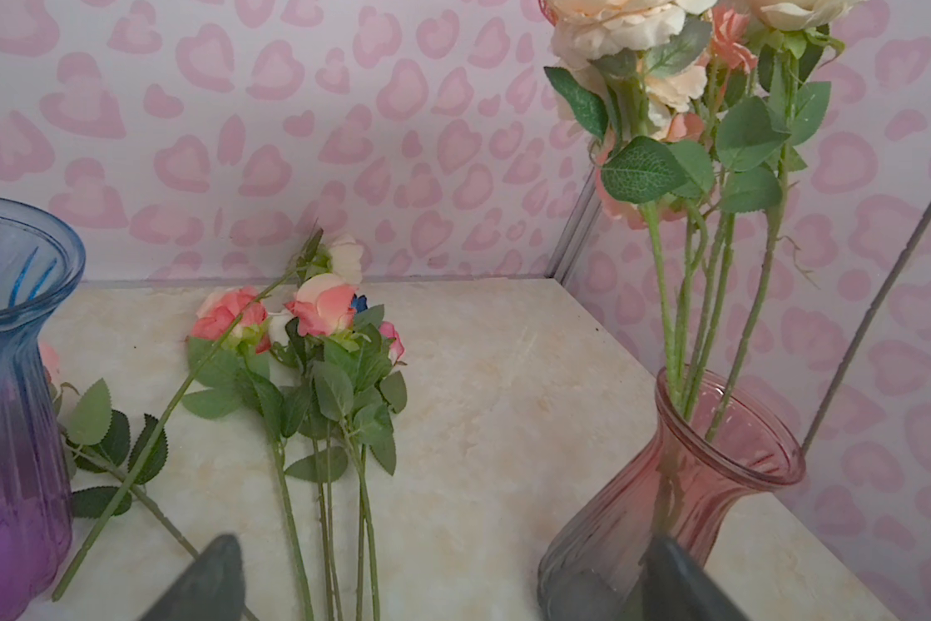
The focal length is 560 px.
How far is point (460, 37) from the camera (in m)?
0.699
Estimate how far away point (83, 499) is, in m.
0.393
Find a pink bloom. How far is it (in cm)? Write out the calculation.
Location: (323, 304)
Edge pixels: (287, 304), (353, 304)
Span in the image = 353 - 287 = 66 px
Physical span ~ 6.5 cm
Depth = focal length * physical span / span in the image = 560 * 6.5 / 66 = 55.2 cm
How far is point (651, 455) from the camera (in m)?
0.394
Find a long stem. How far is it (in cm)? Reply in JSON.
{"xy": [146, 449], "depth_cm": 42.1}
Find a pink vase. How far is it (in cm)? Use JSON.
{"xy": [684, 481], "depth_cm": 36.4}
